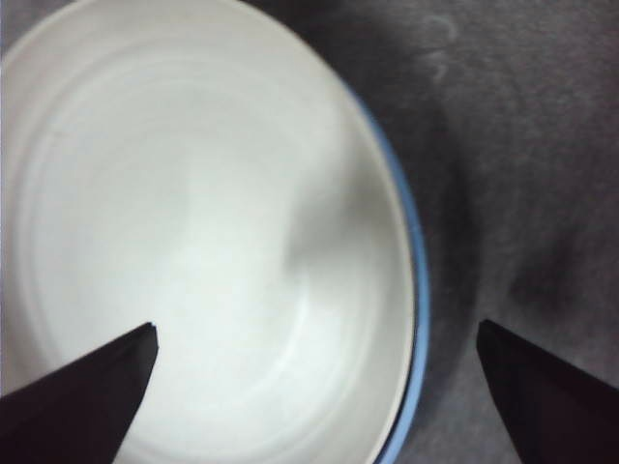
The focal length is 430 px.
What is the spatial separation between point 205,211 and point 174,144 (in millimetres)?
31

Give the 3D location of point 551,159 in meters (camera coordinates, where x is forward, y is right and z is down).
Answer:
(0.135, 0.072, -0.022)

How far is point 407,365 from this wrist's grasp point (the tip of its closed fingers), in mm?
33

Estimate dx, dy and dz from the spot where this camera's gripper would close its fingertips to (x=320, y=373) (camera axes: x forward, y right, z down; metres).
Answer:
(0.041, 0.000, 0.024)

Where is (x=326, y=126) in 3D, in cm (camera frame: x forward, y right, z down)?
(14.9, 0.3, -3.6)

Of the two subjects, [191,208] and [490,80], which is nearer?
[490,80]

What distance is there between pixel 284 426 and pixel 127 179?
12.5cm

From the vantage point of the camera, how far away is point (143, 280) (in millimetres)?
197

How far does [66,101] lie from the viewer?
0.19 m

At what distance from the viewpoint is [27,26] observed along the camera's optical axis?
0.24m

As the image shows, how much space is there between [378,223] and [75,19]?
0.462 ft

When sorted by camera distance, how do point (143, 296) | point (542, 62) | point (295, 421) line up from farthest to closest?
point (143, 296) > point (295, 421) > point (542, 62)

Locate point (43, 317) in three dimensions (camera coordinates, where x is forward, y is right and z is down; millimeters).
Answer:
(213, -133, 42)

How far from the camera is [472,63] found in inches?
5.68

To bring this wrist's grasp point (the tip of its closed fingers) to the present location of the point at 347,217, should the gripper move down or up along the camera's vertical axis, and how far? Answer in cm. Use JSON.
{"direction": "up", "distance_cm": 3.5}

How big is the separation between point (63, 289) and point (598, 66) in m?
0.23

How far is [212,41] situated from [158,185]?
6.6 cm

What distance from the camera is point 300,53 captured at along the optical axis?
14.3 cm

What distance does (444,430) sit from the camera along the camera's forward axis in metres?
0.15

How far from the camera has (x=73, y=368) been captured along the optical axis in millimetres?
94

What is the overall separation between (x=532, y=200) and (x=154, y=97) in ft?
0.48

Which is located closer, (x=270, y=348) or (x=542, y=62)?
(x=542, y=62)

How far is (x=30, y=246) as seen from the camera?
0.21m

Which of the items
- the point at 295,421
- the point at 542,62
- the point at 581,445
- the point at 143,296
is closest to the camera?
the point at 581,445

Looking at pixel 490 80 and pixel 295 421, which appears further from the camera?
pixel 295 421

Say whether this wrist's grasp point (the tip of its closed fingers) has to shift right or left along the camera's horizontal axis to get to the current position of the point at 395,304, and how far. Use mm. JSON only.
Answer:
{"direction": "right", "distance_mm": 25}

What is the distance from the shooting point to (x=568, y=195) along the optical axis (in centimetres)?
13.4
